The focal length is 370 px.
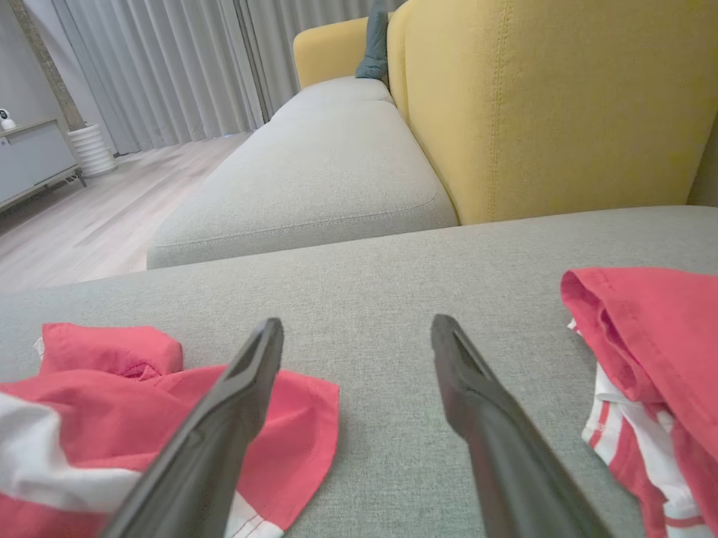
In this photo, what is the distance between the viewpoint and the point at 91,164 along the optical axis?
2.969 meters

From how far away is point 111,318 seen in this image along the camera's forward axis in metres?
0.360

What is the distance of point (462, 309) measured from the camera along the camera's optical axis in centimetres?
28.3

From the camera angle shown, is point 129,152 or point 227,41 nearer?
point 227,41

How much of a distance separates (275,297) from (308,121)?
105.0 centimetres

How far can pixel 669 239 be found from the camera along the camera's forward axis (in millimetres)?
343

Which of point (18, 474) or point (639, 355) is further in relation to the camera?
point (639, 355)

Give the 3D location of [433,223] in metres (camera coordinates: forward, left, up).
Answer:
(0.619, -0.123, 0.074)

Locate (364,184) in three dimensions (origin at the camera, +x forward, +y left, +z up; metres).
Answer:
(0.664, -0.009, 0.149)

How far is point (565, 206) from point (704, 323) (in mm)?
382

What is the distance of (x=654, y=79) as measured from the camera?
0.443 m

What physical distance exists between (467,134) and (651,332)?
17.26 inches

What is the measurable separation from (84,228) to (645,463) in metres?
2.375

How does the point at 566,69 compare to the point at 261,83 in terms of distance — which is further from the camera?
the point at 261,83

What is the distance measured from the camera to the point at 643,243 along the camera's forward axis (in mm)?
339

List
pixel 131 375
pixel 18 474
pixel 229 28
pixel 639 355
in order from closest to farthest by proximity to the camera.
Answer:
pixel 18 474
pixel 639 355
pixel 131 375
pixel 229 28

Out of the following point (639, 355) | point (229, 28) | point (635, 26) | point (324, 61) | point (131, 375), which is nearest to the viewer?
point (639, 355)

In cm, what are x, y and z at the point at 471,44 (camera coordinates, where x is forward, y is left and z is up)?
(50.3, -14.7, 29.4)

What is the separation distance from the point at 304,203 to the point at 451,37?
0.352m

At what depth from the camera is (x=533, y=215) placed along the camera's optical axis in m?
0.538

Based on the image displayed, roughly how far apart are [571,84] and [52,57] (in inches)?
161.20

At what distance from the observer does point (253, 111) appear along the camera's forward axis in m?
3.582

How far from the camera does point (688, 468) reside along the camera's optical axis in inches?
5.78
